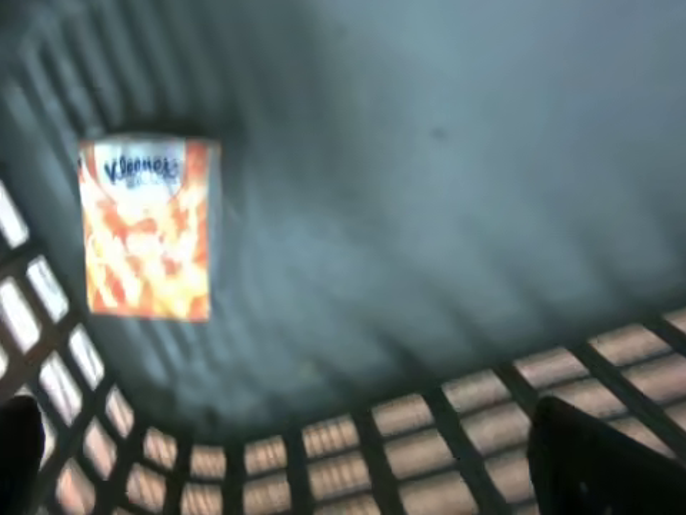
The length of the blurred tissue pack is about 7.5 cm.
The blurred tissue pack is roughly 5.1 cm across.
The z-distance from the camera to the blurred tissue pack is 18.8 cm.
